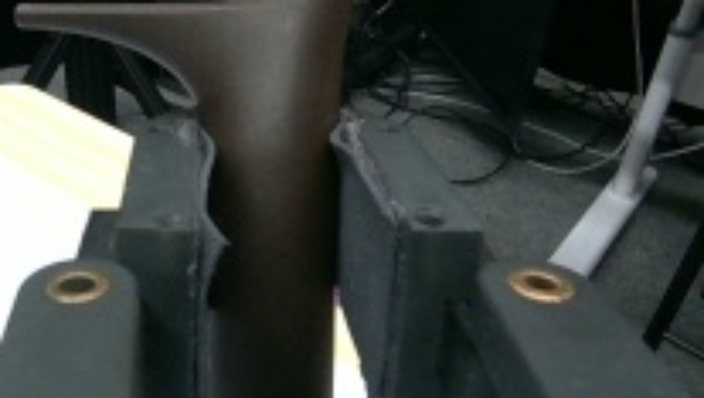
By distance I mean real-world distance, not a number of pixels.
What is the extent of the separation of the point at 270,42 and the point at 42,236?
0.34 metres

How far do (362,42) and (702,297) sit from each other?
3.045 feet

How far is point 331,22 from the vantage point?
0.10 metres

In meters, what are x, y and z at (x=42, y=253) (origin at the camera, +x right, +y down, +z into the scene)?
(-0.167, 0.031, 0.381)

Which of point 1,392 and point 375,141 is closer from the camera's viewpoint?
point 1,392

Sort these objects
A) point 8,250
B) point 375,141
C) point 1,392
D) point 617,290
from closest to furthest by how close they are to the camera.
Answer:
point 1,392 → point 375,141 → point 8,250 → point 617,290

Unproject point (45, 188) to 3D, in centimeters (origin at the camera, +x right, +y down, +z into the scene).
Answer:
(-18.6, -0.5, 42.8)

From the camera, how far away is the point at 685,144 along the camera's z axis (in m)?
1.75

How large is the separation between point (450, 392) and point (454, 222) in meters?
0.02

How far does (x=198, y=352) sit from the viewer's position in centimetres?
7.9

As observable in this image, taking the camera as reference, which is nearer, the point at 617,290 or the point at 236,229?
the point at 236,229

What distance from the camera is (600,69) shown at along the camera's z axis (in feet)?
5.98

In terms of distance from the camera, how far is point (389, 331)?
3.21 inches

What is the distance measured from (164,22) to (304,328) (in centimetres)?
4.5

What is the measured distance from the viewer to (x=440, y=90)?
1.98 m

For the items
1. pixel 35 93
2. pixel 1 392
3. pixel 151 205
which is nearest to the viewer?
pixel 1 392

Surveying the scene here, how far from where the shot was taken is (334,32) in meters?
0.10

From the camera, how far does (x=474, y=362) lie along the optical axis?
0.250 feet

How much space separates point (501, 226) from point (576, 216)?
16.4cm

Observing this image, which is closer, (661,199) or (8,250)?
(8,250)

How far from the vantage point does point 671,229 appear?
1601 mm

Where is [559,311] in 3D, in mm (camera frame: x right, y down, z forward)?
(18, 10, 72)

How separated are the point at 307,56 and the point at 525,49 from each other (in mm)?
1566
